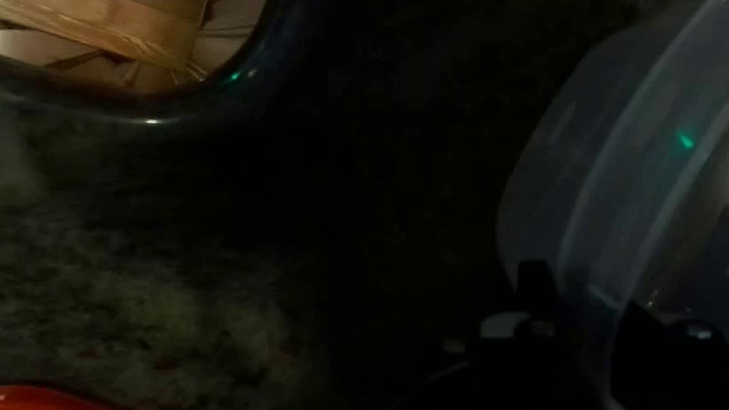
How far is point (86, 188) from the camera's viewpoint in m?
0.227

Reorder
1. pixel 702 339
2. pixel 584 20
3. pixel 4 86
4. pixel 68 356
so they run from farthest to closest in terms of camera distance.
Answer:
pixel 584 20
pixel 68 356
pixel 4 86
pixel 702 339

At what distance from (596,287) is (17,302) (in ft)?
0.634

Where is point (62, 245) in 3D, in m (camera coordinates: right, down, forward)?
(-0.102, 0.014, 0.229)

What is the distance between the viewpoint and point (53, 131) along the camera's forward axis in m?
0.221

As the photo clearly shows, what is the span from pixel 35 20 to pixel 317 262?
3.191ft

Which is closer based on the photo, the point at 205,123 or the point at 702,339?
the point at 702,339

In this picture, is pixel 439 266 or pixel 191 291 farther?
pixel 439 266

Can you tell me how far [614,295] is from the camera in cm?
13.4

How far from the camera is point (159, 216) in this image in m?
0.236

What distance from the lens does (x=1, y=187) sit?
0.220 meters

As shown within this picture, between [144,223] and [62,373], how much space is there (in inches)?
2.44

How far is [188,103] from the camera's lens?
23.3 cm

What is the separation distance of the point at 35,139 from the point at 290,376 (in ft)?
0.418

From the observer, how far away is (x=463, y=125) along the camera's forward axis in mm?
261

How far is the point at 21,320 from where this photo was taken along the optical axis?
0.756 ft

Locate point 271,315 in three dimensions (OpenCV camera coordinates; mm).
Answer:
(-37, 45, 256)

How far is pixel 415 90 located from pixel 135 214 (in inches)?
4.48

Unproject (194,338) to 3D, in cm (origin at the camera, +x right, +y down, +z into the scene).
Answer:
(-6.5, 5.2, 24.9)

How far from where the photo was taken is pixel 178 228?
23.9 centimetres

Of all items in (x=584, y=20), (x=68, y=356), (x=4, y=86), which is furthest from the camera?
(x=584, y=20)

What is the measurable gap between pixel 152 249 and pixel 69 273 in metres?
0.027

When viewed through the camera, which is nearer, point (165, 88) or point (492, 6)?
point (165, 88)
